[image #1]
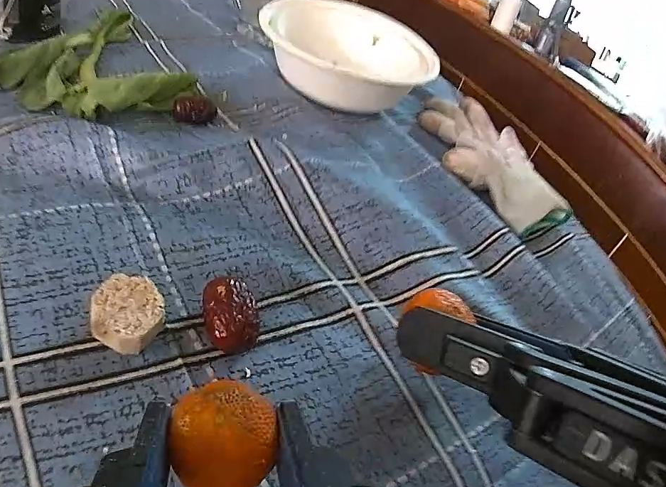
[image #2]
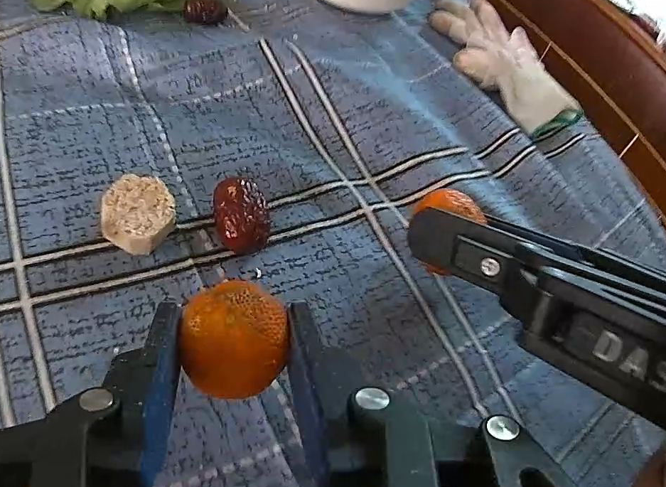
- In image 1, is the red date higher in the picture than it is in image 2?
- No.
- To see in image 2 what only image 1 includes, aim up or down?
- Up.
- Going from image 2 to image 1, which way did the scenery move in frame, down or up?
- Down.
